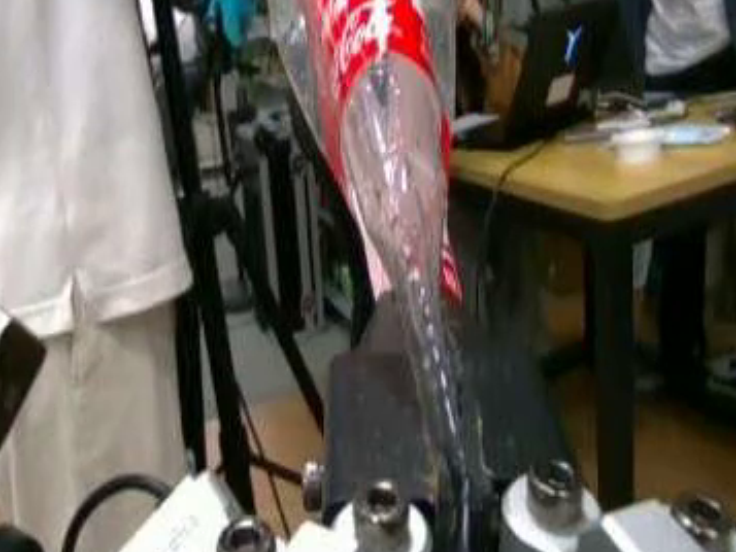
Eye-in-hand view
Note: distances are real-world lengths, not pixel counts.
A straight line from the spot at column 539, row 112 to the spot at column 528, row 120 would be 0.04m long.
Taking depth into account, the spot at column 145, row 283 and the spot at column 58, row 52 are 0.20m apart.
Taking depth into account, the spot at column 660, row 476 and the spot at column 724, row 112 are 0.74m apart.
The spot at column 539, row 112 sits 1.68m from the camera.
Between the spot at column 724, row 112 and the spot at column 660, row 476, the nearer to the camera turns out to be the spot at column 724, row 112.
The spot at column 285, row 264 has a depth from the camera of 3.04m.
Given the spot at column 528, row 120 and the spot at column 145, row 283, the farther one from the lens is the spot at column 528, row 120.
